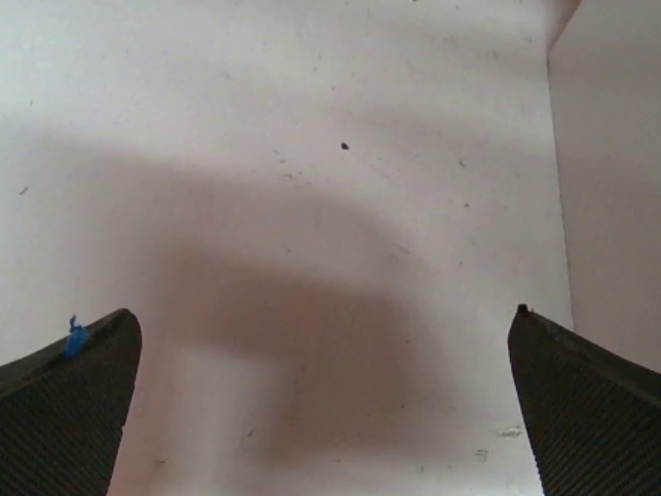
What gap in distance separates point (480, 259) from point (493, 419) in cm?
5.4

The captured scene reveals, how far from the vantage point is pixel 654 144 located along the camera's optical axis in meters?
0.163

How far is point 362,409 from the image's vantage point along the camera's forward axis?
18.2 cm

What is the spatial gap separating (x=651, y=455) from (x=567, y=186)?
144 millimetres

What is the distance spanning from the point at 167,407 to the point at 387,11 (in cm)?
17.5

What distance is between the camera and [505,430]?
0.601 feet

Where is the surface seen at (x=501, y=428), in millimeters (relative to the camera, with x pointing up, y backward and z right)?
(-56, -183, 53)

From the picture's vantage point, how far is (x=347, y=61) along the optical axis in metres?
0.232

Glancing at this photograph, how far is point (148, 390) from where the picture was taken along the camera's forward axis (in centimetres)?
17.9

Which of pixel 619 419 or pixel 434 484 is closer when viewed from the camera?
pixel 619 419

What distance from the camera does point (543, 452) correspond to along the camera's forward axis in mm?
124

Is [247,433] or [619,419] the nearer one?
[619,419]

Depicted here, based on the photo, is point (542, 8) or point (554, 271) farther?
point (542, 8)

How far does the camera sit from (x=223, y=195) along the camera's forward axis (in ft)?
0.675

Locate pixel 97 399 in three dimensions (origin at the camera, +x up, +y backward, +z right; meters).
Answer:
(-0.032, -0.123, -0.048)

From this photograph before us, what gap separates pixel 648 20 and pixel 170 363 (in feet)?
0.571

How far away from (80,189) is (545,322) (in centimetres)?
15.5

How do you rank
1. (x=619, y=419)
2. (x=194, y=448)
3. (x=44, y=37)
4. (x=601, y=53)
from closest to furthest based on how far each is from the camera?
(x=619, y=419) → (x=194, y=448) → (x=601, y=53) → (x=44, y=37)

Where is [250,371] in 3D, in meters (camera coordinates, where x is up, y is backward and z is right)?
(-0.038, -0.183, -0.025)

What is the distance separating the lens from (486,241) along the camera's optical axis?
208 mm

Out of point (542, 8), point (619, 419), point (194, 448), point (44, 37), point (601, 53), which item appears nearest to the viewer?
point (619, 419)

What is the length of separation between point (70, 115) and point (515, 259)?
166 mm

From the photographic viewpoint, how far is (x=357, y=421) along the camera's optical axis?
0.592ft
